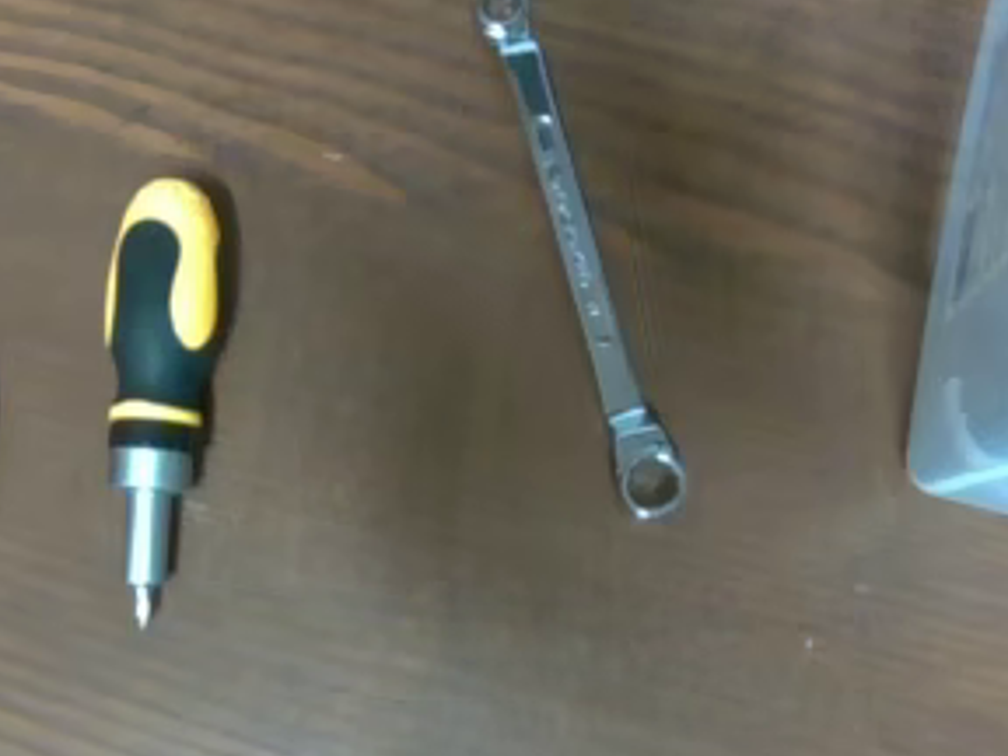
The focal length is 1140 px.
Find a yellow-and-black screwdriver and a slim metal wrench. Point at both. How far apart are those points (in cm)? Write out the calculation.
Yellow-and-black screwdriver: pixel (162, 313), depth ≈ 30.0 cm
Slim metal wrench: pixel (652, 474), depth ≈ 31.6 cm
Difference across the image ≈ 13.9 cm
Depth difference = 31.6 - 30.0 = 1.6 cm
Distance = √(difference across the image² + depth difference²) = √(13.9² + 1.6²) = 14.0 cm
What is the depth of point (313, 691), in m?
0.31
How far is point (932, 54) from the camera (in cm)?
33.4
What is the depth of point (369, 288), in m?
0.33
